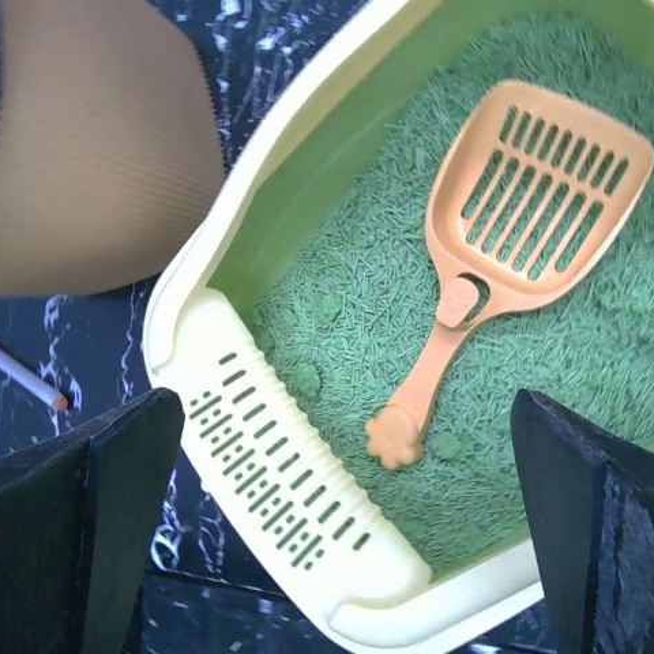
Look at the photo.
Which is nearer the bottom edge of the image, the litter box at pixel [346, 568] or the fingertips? The litter box at pixel [346, 568].
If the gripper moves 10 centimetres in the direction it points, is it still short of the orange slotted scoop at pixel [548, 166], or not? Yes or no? Yes.
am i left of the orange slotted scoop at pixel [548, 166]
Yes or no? Yes.
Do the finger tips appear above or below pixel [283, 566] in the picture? Above.
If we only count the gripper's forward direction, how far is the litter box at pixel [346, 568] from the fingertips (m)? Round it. Around 0.03 metres.
